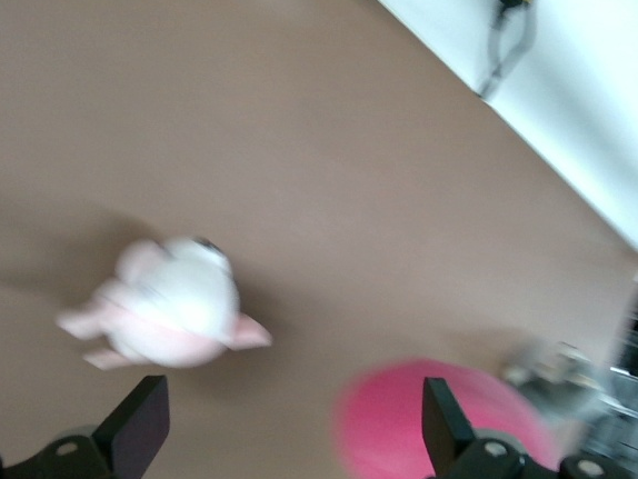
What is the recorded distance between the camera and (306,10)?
20.51 inches

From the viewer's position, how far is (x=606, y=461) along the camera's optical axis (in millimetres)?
96

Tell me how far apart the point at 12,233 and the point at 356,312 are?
0.438 m

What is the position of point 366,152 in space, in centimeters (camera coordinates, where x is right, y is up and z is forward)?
(6.6, 12.1, 60.3)

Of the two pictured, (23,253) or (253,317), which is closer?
(23,253)

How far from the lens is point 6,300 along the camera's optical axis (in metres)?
0.427

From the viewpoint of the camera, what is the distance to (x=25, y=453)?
1.513ft

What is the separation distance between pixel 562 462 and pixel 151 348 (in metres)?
0.314

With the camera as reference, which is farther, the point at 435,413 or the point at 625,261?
the point at 625,261

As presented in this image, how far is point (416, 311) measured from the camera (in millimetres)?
712

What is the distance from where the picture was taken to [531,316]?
34.73 inches

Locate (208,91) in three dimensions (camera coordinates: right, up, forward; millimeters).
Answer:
(-124, 166, 484)

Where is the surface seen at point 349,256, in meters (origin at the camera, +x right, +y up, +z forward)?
(0.044, -0.024, 0.622)

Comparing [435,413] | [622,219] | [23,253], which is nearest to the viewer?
[435,413]

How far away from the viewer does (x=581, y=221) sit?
912 mm

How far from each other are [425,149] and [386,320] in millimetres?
273

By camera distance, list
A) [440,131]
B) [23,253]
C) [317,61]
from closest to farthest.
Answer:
[23,253] < [317,61] < [440,131]

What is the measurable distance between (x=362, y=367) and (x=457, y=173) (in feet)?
1.136

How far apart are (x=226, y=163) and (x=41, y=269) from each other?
0.222 meters

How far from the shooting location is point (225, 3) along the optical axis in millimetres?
473

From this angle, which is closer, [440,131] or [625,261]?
[440,131]

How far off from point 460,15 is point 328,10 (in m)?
0.228

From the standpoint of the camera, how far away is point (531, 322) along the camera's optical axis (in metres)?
0.888
